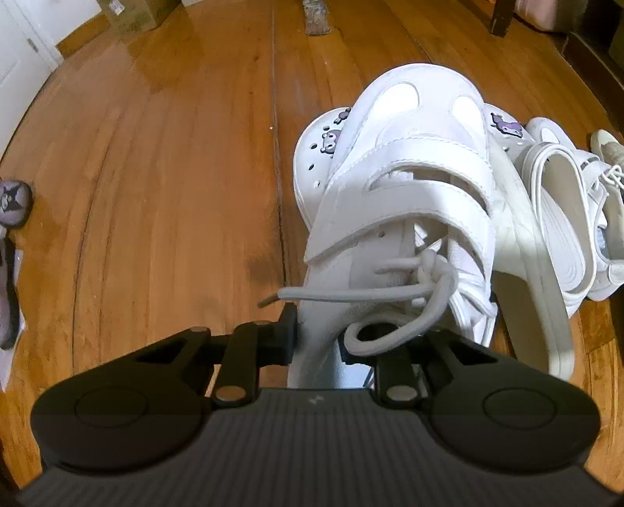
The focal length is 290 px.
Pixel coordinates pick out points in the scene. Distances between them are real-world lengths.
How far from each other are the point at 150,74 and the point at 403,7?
1.986 ft

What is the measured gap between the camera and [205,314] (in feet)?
0.956

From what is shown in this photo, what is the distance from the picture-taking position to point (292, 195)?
0.325 metres

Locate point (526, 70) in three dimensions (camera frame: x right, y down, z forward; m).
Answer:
(0.414, -0.356, 0.379)

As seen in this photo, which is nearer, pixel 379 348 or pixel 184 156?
pixel 379 348

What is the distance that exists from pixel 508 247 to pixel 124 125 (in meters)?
0.622

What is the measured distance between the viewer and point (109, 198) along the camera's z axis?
37.4cm

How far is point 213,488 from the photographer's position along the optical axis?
3.4 centimetres

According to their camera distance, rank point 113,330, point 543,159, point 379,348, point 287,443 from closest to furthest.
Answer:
point 287,443 → point 379,348 → point 543,159 → point 113,330

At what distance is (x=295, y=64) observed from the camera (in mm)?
419

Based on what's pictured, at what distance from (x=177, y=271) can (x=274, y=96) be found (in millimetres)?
286

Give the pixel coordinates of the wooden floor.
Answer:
(155, 194)

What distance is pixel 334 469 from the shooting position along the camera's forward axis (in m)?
0.040

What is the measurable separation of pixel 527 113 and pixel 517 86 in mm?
75

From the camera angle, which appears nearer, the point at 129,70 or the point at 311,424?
the point at 311,424

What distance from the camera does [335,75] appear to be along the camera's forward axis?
39.5cm

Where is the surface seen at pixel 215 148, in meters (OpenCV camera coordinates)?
(-0.142, -0.140, 0.370)

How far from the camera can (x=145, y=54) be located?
546 millimetres
